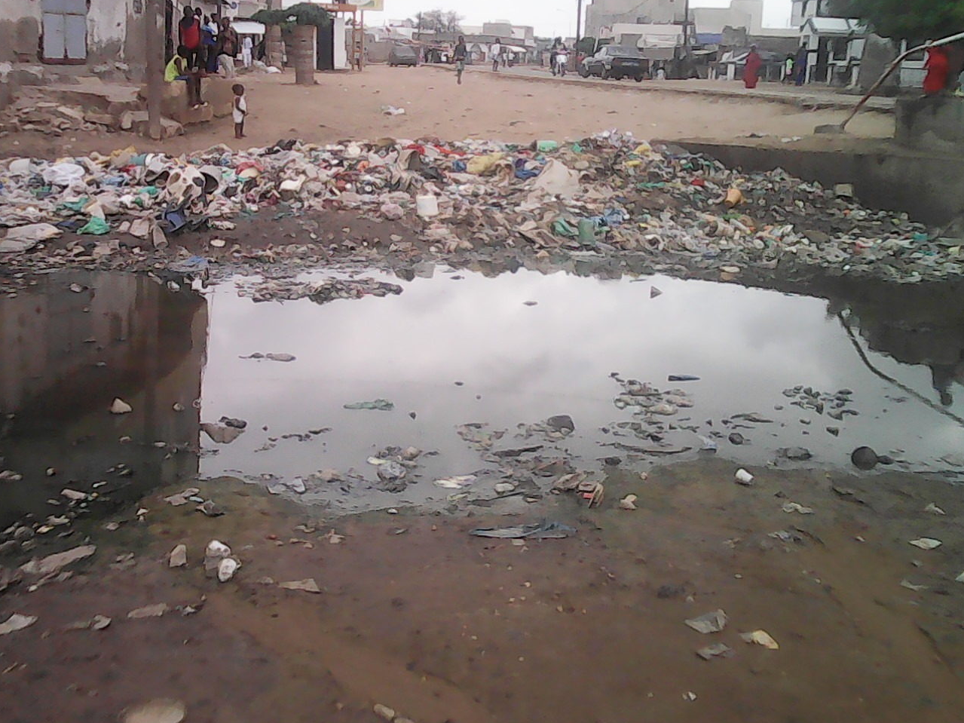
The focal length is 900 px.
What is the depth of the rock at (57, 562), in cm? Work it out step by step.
Endpoints: (24, 573), (95, 550)
Real size ≈ 23.4 cm
Apparent size = √((95 - 24)² + (573 - 550)²) = 75 px
Depth = focal length · real size / apparent size = 900 · 23.4 / 75 = 280.8 cm
